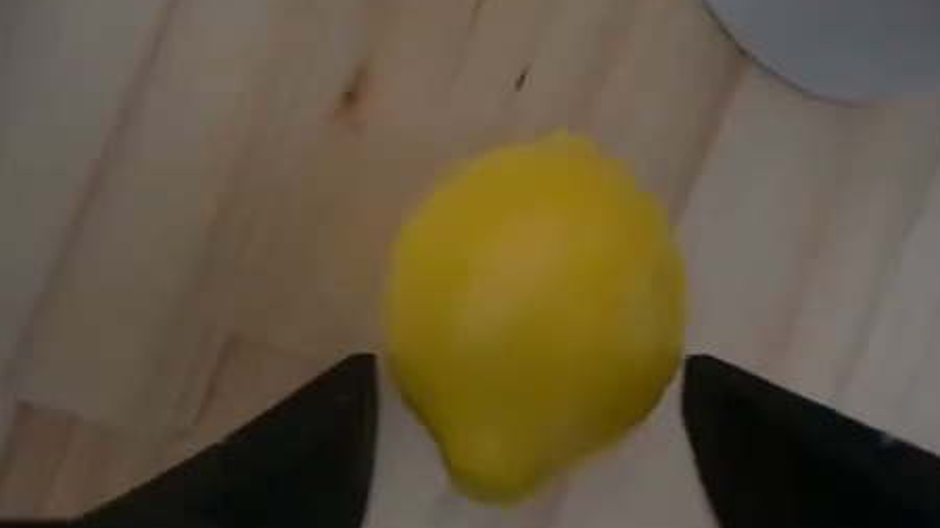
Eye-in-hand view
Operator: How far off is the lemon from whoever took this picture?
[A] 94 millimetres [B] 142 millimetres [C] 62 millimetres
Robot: [A] 94 millimetres
